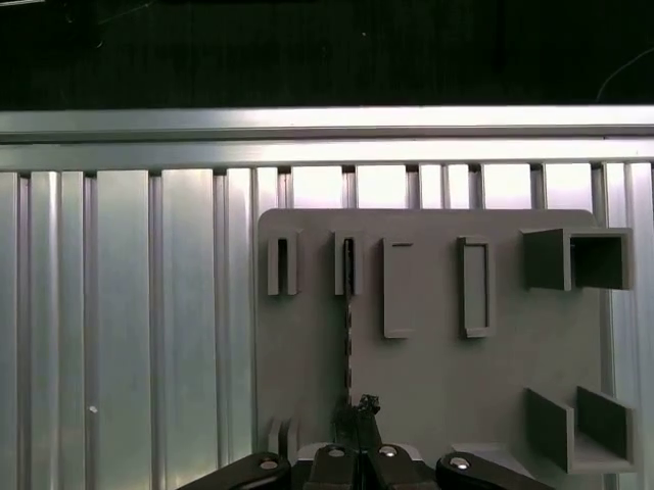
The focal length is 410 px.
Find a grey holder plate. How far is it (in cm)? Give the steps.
Location: (475, 319)
Endpoints: (255, 350), (599, 350)
Size in the image = 599 - 255 = 344 px
Actual size ≈ 20.9 cm
Distance = focal length * actual size / size in the image = 410 * 20.9 / 344 = 24.9 cm
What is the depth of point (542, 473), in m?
0.243
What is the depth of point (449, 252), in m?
0.244
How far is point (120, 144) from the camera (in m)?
0.245
